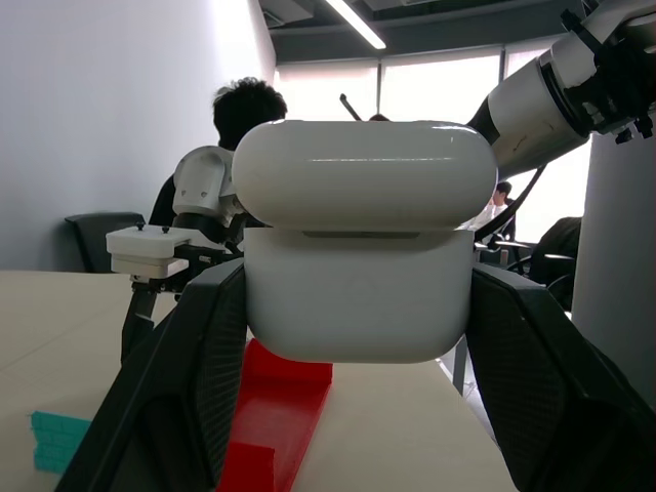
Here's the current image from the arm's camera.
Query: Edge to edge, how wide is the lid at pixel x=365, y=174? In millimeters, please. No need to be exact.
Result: roughly 21 millimeters
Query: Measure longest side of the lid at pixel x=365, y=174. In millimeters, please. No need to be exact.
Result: Looks like 51 millimeters.
